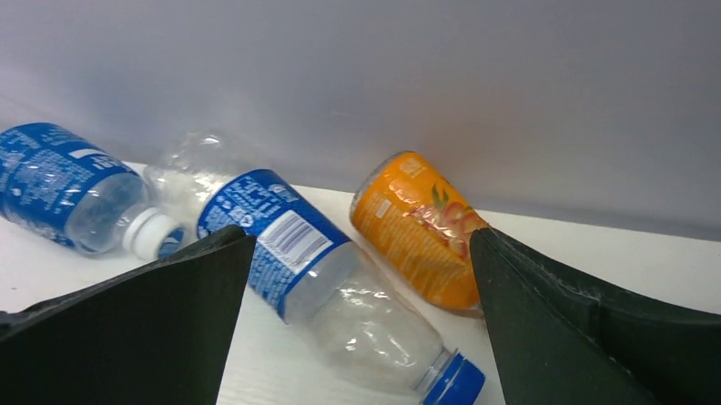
Q1. To place the orange bottle near (412, 216) at the white cap near (153, 237), which direction across the image would it travel, left or right?
A. left B. right
A1. A

Q2. In the image, should the blue-labelled bottle near (316, 278) move up or down to reach the orange bottle near (412, 216)?
A. down B. up
A2. B

Q3. In the camera's frame, what displacement brings the blue-labelled bottle near (316, 278) to where the white cap near (153, 237) is? Give left/right, up/down and forward/back.
A. 0.107m to the right / 0.014m up / 0.047m forward B. 0.107m to the left / 0.014m up / 0.047m forward
A3. B

